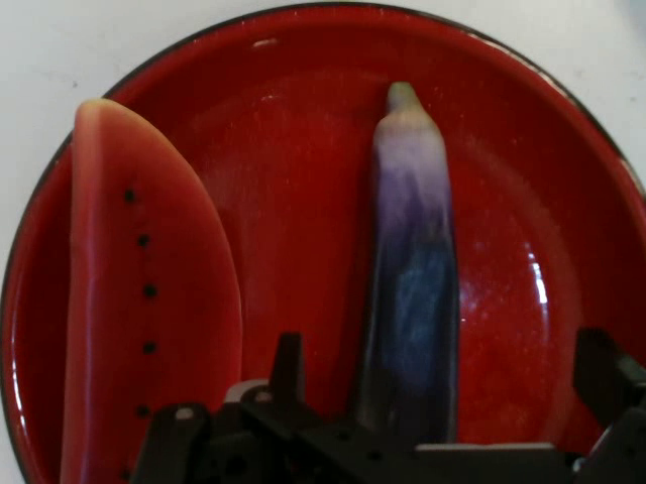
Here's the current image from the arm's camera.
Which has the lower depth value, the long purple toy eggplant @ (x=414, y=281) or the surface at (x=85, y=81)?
It's the long purple toy eggplant @ (x=414, y=281).
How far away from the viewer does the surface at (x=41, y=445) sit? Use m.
0.222 meters from the camera.
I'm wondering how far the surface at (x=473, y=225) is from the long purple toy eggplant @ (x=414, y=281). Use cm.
5.2 centimeters
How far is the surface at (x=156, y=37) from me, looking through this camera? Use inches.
I'd say 10.8 inches.
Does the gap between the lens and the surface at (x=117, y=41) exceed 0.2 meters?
yep
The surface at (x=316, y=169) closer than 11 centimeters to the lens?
nope
